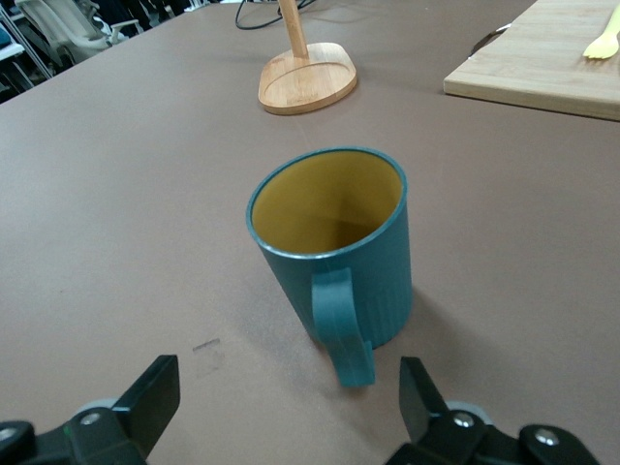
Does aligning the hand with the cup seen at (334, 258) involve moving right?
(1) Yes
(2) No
1
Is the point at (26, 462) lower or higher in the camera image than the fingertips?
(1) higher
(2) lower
2
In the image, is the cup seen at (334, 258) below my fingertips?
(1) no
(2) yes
1
